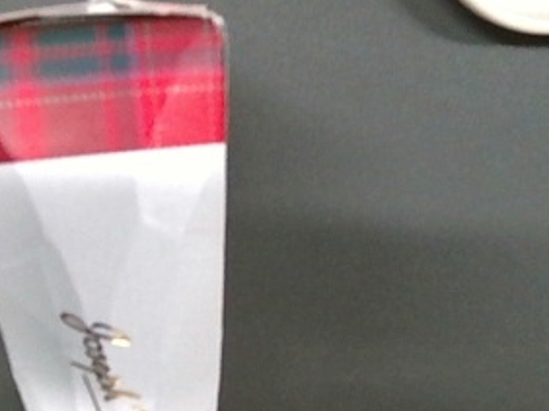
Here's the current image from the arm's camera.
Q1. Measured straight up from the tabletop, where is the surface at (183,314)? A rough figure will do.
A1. approximately 0.11m

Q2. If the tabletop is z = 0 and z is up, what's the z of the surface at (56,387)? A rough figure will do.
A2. approximately 0.11m

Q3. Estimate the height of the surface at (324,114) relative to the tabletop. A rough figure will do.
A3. approximately 0.00m

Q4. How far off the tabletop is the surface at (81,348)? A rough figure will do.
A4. approximately 0.11m

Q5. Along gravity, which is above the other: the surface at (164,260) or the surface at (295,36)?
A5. the surface at (164,260)

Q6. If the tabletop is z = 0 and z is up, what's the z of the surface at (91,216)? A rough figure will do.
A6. approximately 0.11m

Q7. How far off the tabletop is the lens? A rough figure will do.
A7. approximately 0.20m

